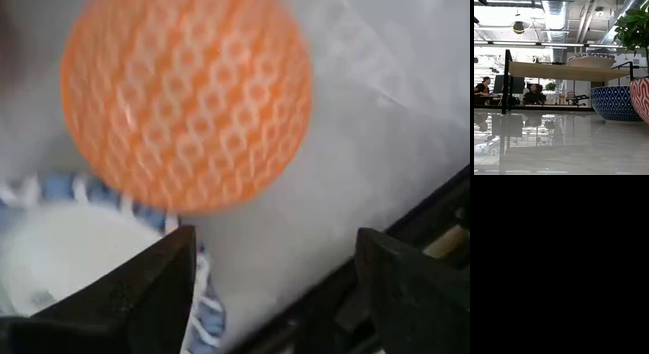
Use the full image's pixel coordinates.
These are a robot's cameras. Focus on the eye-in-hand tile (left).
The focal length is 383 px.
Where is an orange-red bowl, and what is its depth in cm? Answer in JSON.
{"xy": [186, 85], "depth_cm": 20.4}
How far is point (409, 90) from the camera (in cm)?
27.4
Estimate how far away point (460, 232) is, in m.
0.266
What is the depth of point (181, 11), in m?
0.190
